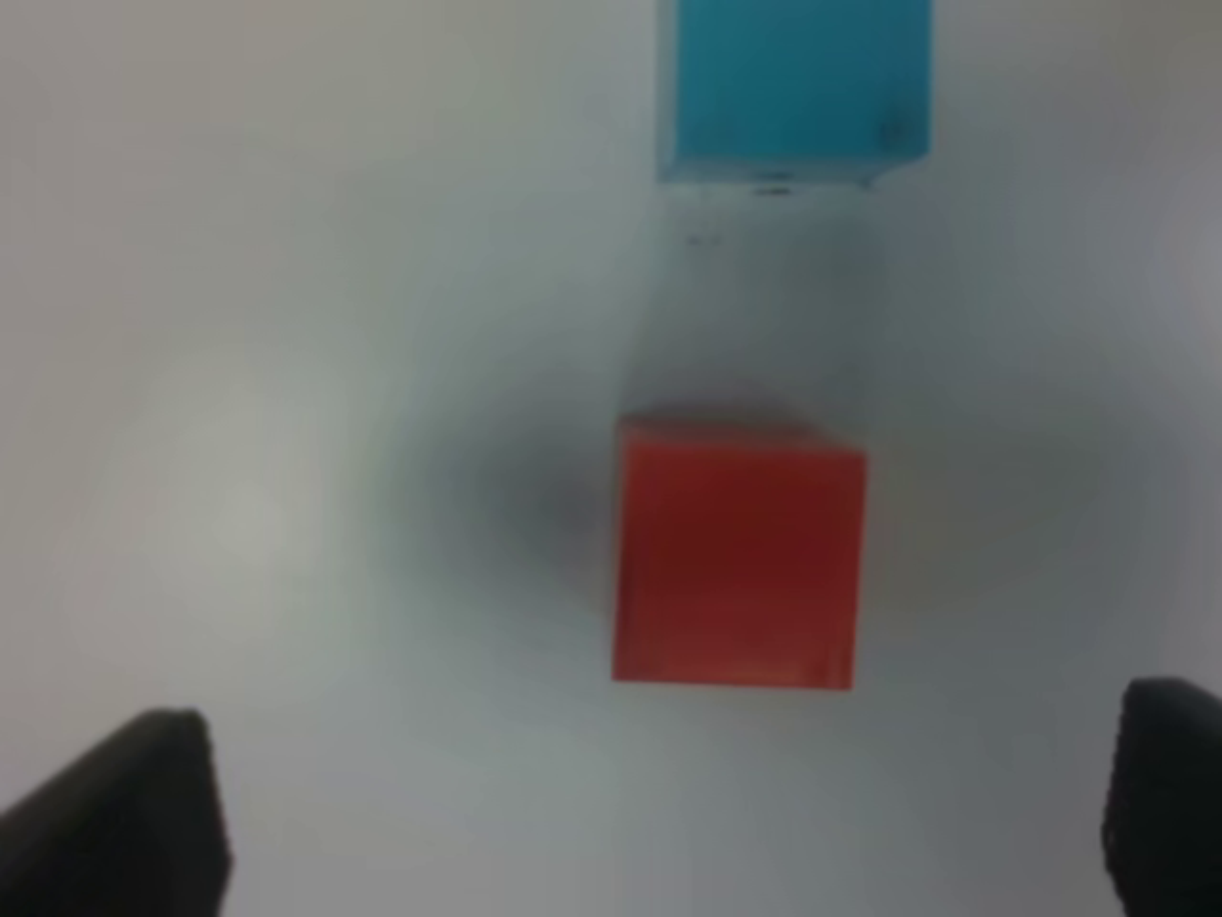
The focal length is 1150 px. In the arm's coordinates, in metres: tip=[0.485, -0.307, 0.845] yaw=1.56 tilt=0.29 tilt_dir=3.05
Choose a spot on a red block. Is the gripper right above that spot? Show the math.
Red block: at (739, 554)
Going straight down, the gripper lands at: (627, 624)
Error right in the picture ≈ 0.018 m
Error up in the picture ≈ 0.011 m
Picture right, in the arm's axes = (cos(yaw), sin(yaw)) = (cos(1.56), sin(1.56)) = (0.011, 1.000)
Picture up, in the arm's axes = (-sin(yaw), cos(yaw)) = (-1.000, 0.011)
Move = error right × picture right + error up × picture up = 0.018 × (0.011, 1.000) + 0.011 × (-1.000, 0.011) = (-0.011, 0.018) m
Target = tip + move = (0.485, -0.307) + (-0.011, 0.018) = (0.474, -0.289) m
Length of the move = √((-0.011)² + 0.018²) = 0.021 m
Lined up (within 0.02 m)? 0.021 ≥ 0.02, so no
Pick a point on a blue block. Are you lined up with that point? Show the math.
Blue block: at (793, 86)
Going straight down, the gripper lands at: (627, 624)
Error right in the picture ≈ 0.025 m
Error up in the picture ≈ 0.081 m
Picture right, in the arm's axes = (cos(yaw), sin(yaw)) = (cos(1.56), sin(1.56)) = (0.011, 1.000)
Picture up, in the arm's axes = (-sin(yaw), cos(yaw)) = (-1.000, 0.011)
Move = error right × picture right + error up × picture up = 0.025 × (0.011, 1.000) + 0.081 × (-1.000, 0.011) = (-0.081, 0.026) m
Target = tip + move = (0.485, -0.307) + (-0.081, 0.026) = (0.404, -0.281) m
Length of the move = √((-0.081)² + 0.026²) = 0.085 m
Lined up (within 0.02 m)? 0.085 ≥ 0.02, so no
